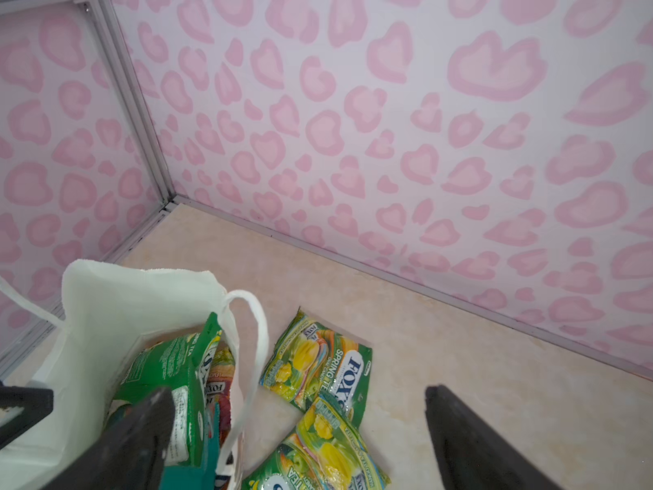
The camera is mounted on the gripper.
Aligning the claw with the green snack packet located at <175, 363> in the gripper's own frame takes 5.0in to the left and 5.8in down.
